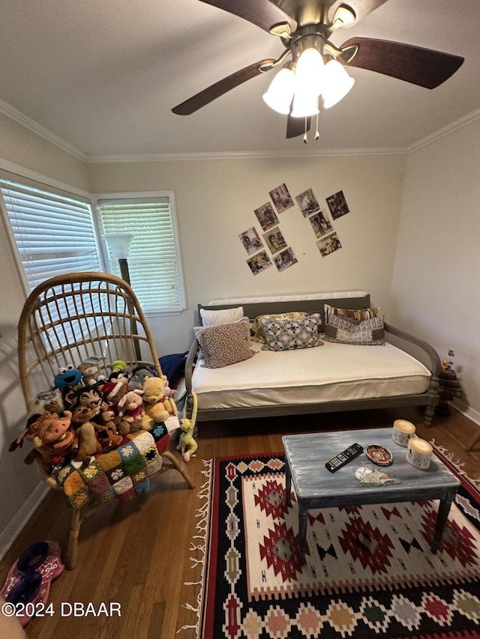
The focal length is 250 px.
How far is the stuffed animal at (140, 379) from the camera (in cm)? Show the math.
Opposite edges: (129, 389), (151, 368)
Physical size across the view ≈ 20.1 cm
Size in pixels = √((151 - 129)² + (389 - 368)²) = 30 px
Depth = focal length · physical size / size in pixels = 250 · 20.1 / 30 = 167.5 cm
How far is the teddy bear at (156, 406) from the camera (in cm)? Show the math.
Opposite edges: (150, 376), (149, 430)
Physical size across the view ≈ 31.1 cm
Size in pixels = √((150 - 149)² + (430 - 376)²) = 54 px
Depth = focal length · physical size / size in pixels = 250 · 31.1 / 54 = 144.0 cm
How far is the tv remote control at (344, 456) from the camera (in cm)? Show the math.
Opposite edges: (327, 469), (361, 446)
Physical size across the view ≈ 21.0 cm
Size in pixels = √((361 - 327)² + (469 - 446)²) = 41 px
Depth = focal length · physical size / size in pixels = 250 · 21.0 / 41 = 128.0 cm
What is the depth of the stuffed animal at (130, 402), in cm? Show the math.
Opposite edges: (131, 390), (131, 420)
Physical size across the view ≈ 16.6 cm
Size in pixels = 420 - 390 = 30 px
Depth = focal length · physical size / size in pixels = 250 · 16.6 / 30 = 138.3 cm
